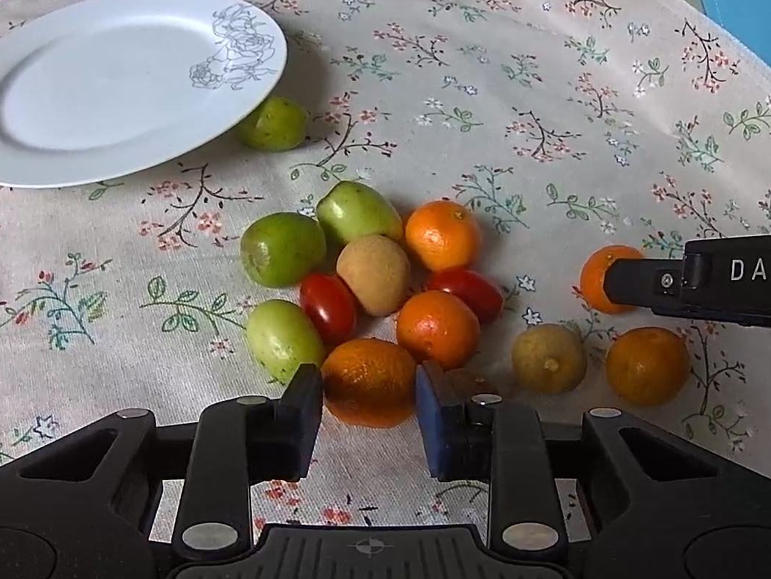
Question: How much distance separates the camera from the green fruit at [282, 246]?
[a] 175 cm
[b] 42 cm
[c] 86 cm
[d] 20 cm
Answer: [d] 20 cm

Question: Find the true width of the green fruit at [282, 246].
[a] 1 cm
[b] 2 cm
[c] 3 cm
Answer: [c] 3 cm

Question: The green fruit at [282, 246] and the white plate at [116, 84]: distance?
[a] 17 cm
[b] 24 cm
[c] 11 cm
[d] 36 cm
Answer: [a] 17 cm

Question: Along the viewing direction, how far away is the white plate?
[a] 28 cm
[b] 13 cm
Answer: [a] 28 cm

